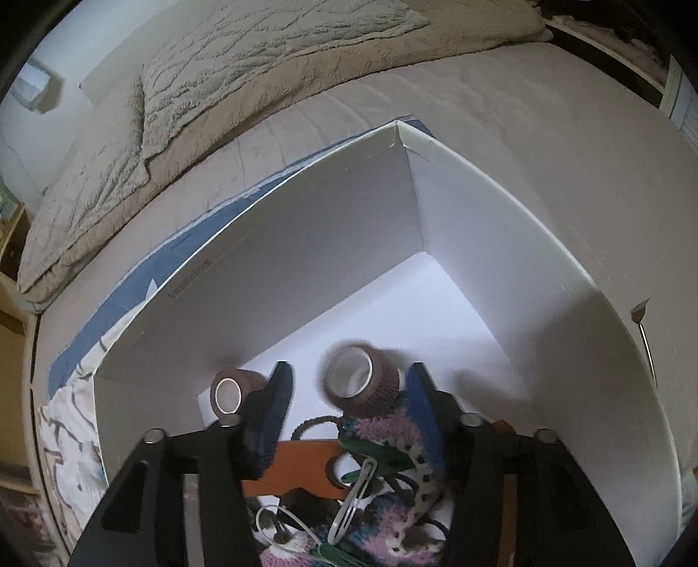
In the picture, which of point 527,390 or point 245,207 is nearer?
point 527,390

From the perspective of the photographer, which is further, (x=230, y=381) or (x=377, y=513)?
(x=230, y=381)

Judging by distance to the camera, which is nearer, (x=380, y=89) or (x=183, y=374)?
(x=183, y=374)

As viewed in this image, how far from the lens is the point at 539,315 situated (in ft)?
0.315

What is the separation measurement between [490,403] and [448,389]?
3.1 cm

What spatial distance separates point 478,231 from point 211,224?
0.319 m

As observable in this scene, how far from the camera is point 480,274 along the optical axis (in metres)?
0.136

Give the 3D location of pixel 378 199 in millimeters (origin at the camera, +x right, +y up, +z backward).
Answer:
(15, 56, -141)

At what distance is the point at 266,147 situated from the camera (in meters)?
0.367

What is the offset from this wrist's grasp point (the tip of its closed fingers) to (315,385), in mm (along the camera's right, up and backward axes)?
(-28, -27, -64)

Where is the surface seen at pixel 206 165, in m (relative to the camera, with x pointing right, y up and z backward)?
(-0.279, 0.258, -0.414)

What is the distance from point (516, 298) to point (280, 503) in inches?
7.27

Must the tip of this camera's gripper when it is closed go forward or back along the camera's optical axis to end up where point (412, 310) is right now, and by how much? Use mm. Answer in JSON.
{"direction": "forward", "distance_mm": 62}

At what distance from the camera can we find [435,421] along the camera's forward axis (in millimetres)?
78

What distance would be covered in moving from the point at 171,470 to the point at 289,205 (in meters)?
0.119

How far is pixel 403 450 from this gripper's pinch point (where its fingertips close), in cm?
6.0

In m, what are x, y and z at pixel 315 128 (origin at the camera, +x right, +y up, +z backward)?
(-0.057, 0.267, -0.353)

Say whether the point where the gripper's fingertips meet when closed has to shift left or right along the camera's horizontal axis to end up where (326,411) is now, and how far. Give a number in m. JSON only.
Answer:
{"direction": "left", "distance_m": 0.020}

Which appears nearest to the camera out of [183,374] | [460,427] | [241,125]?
[460,427]

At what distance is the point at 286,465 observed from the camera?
15.6 cm

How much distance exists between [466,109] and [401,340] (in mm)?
348

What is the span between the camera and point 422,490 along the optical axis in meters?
0.118

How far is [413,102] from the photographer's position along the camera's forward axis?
32.3 cm

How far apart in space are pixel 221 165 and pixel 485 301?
1.498 ft

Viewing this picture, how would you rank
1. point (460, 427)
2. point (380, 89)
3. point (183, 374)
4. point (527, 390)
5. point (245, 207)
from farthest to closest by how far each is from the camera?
1. point (380, 89)
2. point (245, 207)
3. point (183, 374)
4. point (527, 390)
5. point (460, 427)

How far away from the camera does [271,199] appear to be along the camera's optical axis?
112 millimetres

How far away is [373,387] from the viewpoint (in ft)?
0.493
